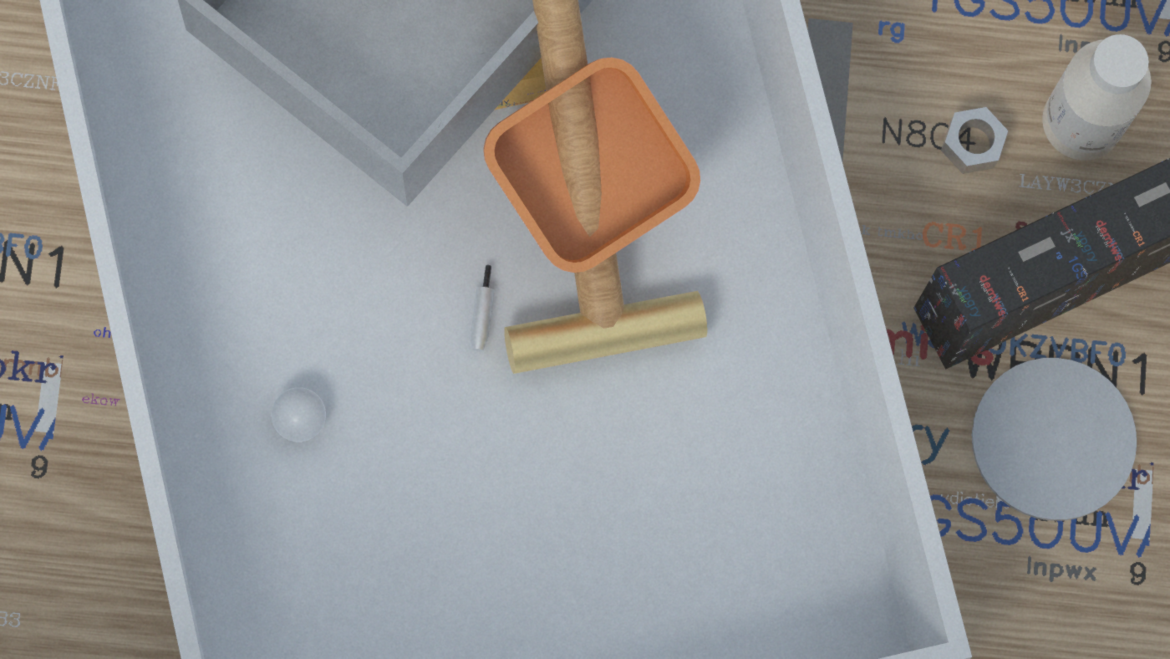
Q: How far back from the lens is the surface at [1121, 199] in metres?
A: Around 2.03 metres
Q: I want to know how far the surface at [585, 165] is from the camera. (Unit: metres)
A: Around 2.04 metres
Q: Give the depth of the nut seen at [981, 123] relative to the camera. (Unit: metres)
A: Around 2.12 metres
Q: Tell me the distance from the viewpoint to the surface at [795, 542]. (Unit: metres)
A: Around 2.06 metres
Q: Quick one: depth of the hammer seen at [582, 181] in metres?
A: Around 2.04 metres
